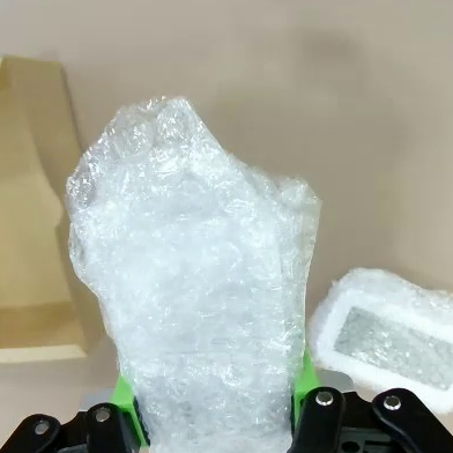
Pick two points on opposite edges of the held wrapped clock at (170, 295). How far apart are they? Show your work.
Real size ≈ 5.9 cm
Opposite edges: (87, 285), (304, 312)
Size in the image = √((304 - 87)² + (312 - 285)²) = 219 px
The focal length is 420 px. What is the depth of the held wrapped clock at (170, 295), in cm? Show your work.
Depth = focal length × real size / size in the image = 420 × 5.9 / 219 = 11.3 cm
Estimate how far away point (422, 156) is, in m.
0.316
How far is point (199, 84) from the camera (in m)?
0.332
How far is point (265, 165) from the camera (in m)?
0.341
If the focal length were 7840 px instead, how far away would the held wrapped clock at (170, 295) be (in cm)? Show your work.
Depth = focal length × real size / size in the image = 7840 × 5.9 / 219 = 211.2 cm
